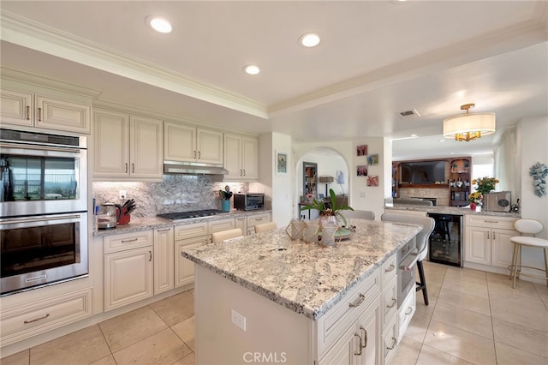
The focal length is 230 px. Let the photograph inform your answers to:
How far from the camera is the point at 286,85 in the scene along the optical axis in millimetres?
2404

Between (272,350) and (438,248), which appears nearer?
(272,350)

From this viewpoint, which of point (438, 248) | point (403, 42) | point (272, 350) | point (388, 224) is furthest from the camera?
point (438, 248)

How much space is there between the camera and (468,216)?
11.9 feet

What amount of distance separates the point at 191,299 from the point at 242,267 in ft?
6.26

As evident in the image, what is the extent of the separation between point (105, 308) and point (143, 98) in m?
2.14

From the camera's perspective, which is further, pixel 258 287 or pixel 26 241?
pixel 26 241

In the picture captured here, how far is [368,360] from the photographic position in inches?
52.3

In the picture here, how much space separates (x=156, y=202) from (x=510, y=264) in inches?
201

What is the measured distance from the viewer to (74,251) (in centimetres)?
207

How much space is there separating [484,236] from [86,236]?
16.8ft

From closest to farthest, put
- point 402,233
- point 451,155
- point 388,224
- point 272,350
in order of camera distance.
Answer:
point 272,350 < point 402,233 < point 388,224 < point 451,155

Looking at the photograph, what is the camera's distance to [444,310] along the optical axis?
2441 mm

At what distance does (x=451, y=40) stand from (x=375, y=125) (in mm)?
1896

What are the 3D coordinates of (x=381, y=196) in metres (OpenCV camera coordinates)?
(2.07, 0.27, 4.43)

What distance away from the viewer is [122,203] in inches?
111

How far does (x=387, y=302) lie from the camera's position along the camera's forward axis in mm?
1566

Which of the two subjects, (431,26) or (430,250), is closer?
(431,26)

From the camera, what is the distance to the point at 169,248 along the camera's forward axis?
8.91ft

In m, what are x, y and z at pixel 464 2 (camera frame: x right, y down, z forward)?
(1.10, -1.04, 1.33)

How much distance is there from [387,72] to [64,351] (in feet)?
11.8

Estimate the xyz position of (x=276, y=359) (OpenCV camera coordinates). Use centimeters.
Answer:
(1, 78, 102)

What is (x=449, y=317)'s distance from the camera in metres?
2.32
